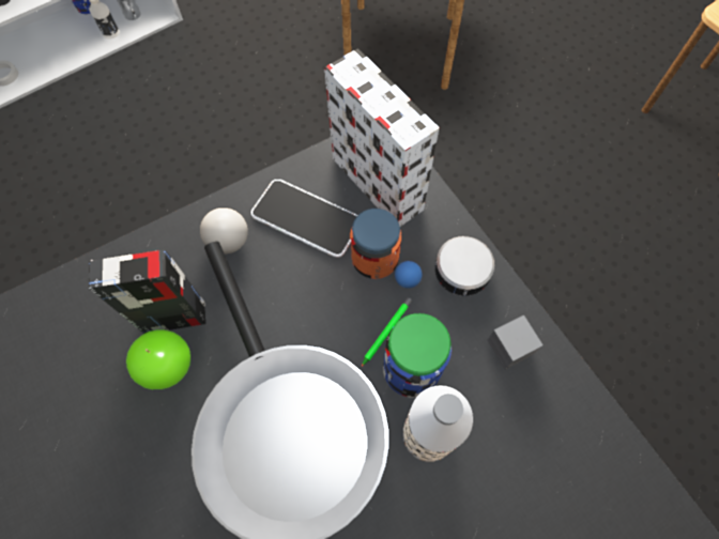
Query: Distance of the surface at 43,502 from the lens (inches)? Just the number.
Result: 27.9
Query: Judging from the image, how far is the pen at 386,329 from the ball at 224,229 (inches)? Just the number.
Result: 10.6
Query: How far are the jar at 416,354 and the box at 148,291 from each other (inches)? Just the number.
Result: 12.8
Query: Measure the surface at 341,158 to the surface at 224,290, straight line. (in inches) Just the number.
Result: 11.1
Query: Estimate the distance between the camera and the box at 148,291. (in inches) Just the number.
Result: 26.4
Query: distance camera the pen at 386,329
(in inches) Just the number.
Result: 30.8
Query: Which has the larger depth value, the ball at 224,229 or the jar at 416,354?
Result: ball
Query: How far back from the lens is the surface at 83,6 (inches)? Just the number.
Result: 89.0
